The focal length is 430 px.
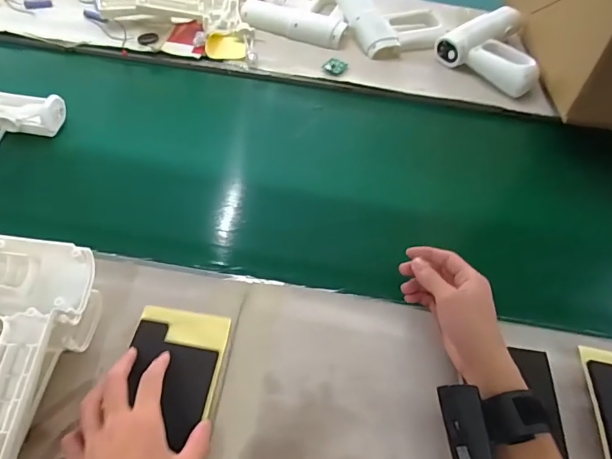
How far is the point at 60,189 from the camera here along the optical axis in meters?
0.67

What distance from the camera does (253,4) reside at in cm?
81.6

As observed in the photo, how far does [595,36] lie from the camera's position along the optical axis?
619 millimetres

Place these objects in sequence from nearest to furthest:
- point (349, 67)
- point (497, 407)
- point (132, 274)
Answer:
point (497, 407)
point (132, 274)
point (349, 67)

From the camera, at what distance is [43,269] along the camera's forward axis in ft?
1.41

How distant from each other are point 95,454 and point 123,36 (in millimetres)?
713

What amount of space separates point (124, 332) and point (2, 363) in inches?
4.75

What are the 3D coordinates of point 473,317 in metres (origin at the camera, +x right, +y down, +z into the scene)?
(0.159, 0.083, 0.423)

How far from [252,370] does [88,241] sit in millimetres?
396

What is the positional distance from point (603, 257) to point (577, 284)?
0.11 metres

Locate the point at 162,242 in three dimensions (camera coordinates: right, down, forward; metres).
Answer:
(-0.250, 0.022, 0.745)

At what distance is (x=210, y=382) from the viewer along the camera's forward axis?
1.432 feet

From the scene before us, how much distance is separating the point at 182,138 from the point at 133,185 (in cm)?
12.3

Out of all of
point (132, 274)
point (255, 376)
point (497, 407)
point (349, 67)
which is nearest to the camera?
point (497, 407)

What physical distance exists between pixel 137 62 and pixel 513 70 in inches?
25.84

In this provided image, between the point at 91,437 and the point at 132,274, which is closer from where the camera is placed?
the point at 91,437

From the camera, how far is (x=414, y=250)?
0.50 m

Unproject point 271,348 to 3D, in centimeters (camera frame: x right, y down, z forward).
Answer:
(-3.7, 12.6, 46.7)

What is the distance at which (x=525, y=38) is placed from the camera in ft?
2.82

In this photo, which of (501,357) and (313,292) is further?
(313,292)

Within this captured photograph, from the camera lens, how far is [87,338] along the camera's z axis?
0.45 m

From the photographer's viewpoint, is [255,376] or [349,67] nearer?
[255,376]

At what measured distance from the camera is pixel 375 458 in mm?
416
